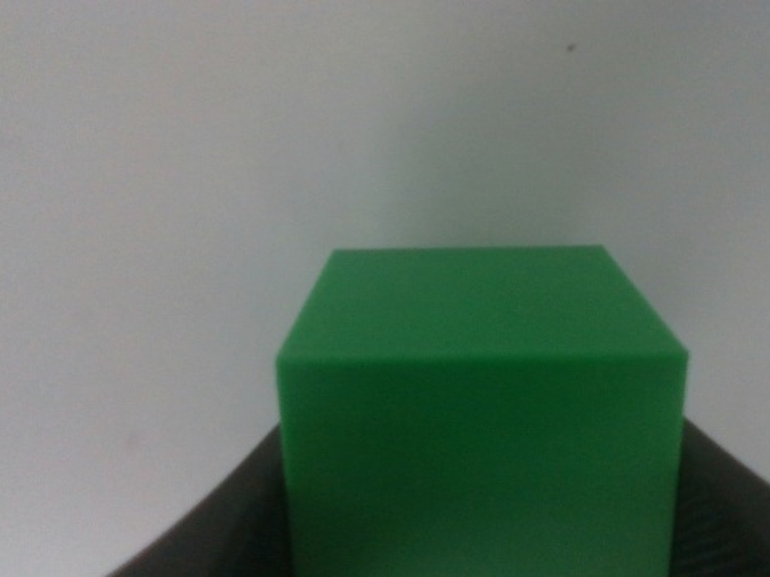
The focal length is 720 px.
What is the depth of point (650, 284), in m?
0.17
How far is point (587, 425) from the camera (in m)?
0.10
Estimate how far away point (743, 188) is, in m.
0.16
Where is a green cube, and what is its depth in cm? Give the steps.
Pixel: (482, 399)
Edge pixels: (279, 411), (682, 411)
Size in the image = 682 − 279 = 403 px
Actual size ≈ 5.3 cm
Distance = focal length × actual size ÷ size in the image = 720 × 5.3 ÷ 403 = 9.5 cm
